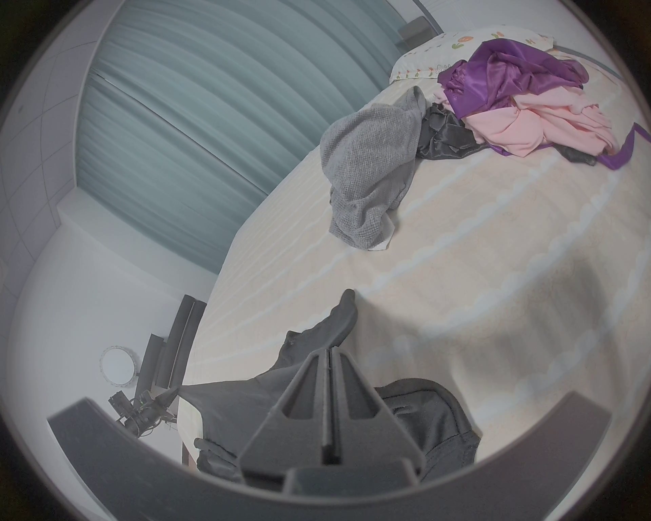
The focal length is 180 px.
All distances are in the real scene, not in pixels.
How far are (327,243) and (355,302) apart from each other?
0.138 m

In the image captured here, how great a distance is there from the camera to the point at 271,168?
1.310 m

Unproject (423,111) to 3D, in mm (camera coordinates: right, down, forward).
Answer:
(166, -249, 214)

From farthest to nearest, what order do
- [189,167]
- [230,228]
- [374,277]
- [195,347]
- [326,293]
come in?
[230,228]
[189,167]
[195,347]
[326,293]
[374,277]

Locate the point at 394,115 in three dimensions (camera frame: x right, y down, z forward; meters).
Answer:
(0.104, -0.216, 0.206)

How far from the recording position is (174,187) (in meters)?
1.294

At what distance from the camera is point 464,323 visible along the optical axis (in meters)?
0.117

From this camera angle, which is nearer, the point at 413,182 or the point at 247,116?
the point at 413,182

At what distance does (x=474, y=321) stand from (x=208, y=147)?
1746 millimetres

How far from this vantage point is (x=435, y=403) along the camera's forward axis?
8.9 centimetres

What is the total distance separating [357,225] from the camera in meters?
0.209

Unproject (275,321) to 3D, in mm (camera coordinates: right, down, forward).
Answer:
(-94, 114, 315)

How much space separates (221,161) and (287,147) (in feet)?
1.893

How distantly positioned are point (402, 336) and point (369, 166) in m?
0.206

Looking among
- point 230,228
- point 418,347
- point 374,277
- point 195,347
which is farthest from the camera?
point 230,228

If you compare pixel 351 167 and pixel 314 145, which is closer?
pixel 351 167

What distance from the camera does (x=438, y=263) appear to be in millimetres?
159

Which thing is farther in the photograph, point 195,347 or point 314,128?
point 314,128

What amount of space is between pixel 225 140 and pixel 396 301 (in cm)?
159.2

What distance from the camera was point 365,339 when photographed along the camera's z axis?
0.176 meters

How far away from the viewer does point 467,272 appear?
134 mm

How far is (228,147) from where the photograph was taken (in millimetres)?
1137

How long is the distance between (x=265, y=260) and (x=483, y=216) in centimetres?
50.2
